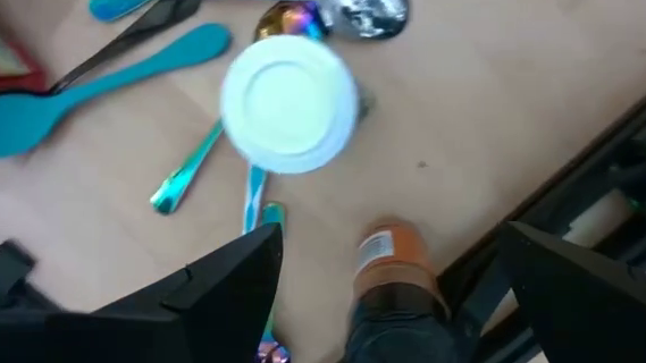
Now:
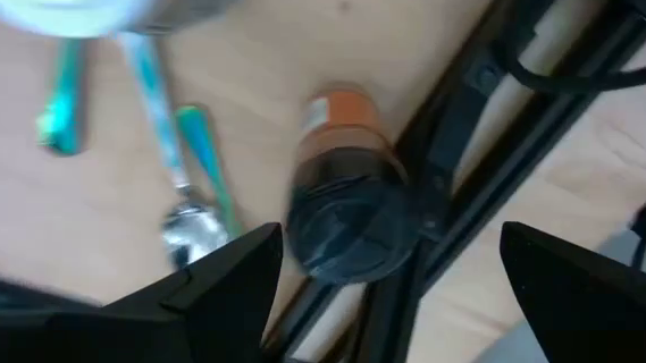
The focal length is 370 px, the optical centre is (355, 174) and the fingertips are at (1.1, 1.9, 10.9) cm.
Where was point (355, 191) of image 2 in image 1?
[414, 323]
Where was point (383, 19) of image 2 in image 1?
[449, 181]
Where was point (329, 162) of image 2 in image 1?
[395, 295]
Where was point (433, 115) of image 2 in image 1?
[476, 267]
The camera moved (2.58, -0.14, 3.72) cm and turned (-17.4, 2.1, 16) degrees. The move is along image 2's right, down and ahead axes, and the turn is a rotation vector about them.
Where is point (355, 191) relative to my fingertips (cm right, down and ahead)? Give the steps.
In image 1: (414, 323)
Lens distortion: small
With the camera's turn undone = (414, 323) rotated by (17.4, -2.1, -16) degrees = (418, 186)
Disparity in x = 418 - 355 = 63 px
Pixels from centre = 418 - 355 = 63 px
Depth = (focal length * move right - pixels from centre * move ahead) / disparity = (370 * 2.58 - 63 * 3.72) / 63 = (954.6 - 234.36) / 63 = 720.24 / 63 = 11.4 cm
Right of the camera = (x - centre x) * depth / focal length = (355 - 355) * 11.4 / 370 = 0.0 cm
Down from the camera = (y - centre y) * depth / focal length = (191 - 174) * 11.4 / 370 = 0.5 cm
Offset = (right, down, depth) - fingertips = (0.0, 0.5, 11.4) - (1.1, 1.9, 10.9) = (-1.1, -1.4, 0.5) cm
If I closed now, would that point be between the fingertips? maybe
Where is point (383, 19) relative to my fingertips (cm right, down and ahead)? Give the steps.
In image 1: (449, 181)
Lens distortion: small
With the camera's turn undone = (449, 181) rotated by (17.4, -2.1, -16) degrees = (421, 42)
Disparity in x = 421 - 383 = 38 px
Pixels from centre = 421 - 355 = 66 px
Depth = (focal length * move right - pixels from centre * move ahead) / disparity = (370 * 2.58 - 66 * 3.72) / 38 = (954.6 - 245.52) / 38 = 709.08 / 38 = 18.7 cm
Right of the camera = (x - centre x) * depth / focal length = (383 - 355) * 18.7 / 370 = 1.4 cm
Down from the camera = (y - centre y) * depth / focal length = (19 - 174) * 18.7 / 370 = -7.8 cm
Offset = (right, down, depth) - fingertips = (1.4, -7.8, 18.7) - (1.1, 1.9, 10.9) = (0.3, -9.7, 7.8) cm
If I closed now, would that point be between the fingertips? no
